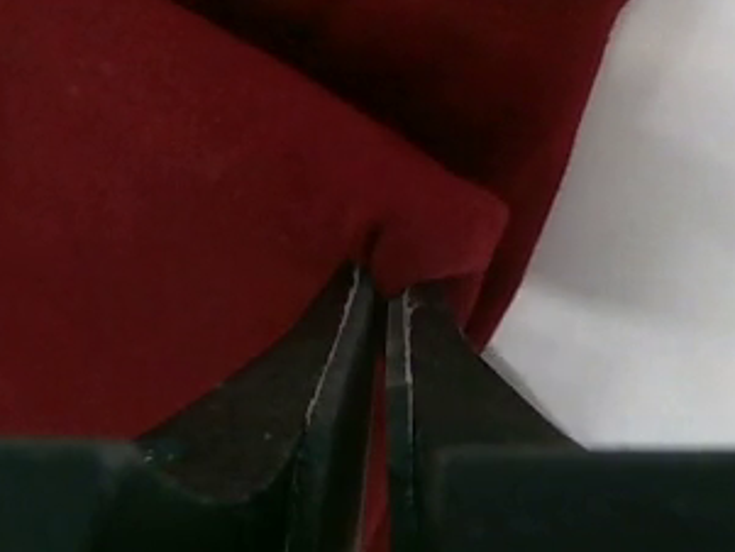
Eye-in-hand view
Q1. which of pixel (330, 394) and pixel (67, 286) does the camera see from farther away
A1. pixel (67, 286)

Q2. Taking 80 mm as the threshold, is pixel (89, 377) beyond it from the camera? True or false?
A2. True.

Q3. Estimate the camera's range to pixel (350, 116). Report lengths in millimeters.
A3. 154

